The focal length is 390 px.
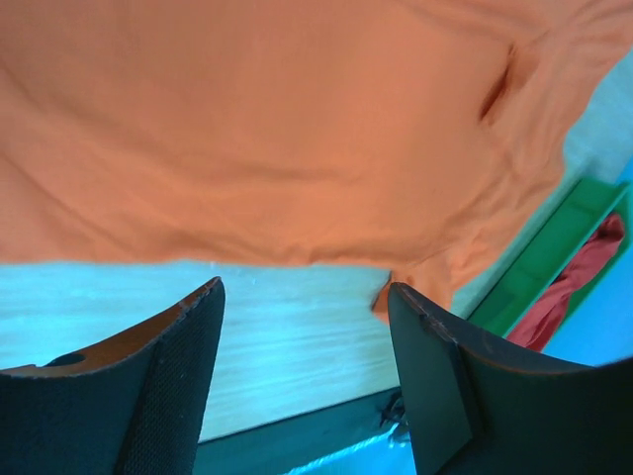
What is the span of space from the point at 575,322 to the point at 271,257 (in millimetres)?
720

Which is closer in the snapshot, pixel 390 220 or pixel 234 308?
pixel 234 308

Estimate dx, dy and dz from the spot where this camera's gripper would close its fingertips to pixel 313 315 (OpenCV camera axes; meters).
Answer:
(-0.001, 0.057, 0.240)

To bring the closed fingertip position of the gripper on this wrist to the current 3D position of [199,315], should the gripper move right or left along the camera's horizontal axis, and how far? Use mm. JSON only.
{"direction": "left", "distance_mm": 31}

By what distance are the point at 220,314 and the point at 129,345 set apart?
55mm

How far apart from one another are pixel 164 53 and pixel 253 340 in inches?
9.77

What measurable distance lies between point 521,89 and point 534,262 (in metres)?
0.296

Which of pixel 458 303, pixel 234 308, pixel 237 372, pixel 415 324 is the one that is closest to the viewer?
pixel 415 324

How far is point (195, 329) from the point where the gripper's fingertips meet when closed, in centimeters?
5.1

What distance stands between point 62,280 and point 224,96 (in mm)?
149

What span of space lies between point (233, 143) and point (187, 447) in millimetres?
191

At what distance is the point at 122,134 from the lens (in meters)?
0.213

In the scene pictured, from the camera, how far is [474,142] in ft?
1.287

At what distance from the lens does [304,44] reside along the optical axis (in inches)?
9.63

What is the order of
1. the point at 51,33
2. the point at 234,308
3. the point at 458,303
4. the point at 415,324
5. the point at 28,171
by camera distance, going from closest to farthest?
the point at 415,324 < the point at 51,33 < the point at 28,171 < the point at 234,308 < the point at 458,303

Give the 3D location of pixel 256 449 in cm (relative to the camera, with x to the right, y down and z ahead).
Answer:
(-7.1, 24.5, 45.0)

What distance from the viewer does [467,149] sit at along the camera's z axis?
0.393m

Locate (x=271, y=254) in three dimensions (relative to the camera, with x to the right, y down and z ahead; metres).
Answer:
(-0.038, 0.012, 0.318)

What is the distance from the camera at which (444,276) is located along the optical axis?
0.494 meters

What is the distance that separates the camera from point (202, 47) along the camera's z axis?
21.3 cm

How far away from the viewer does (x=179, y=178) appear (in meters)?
0.244

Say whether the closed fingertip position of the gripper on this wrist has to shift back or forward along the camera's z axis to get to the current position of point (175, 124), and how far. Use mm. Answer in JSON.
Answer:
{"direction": "forward", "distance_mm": 76}

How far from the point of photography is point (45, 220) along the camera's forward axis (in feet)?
0.698

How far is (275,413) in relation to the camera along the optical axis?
442 mm

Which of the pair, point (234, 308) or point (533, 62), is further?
point (533, 62)

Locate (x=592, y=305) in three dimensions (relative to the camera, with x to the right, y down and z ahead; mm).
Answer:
(532, 127, 742)
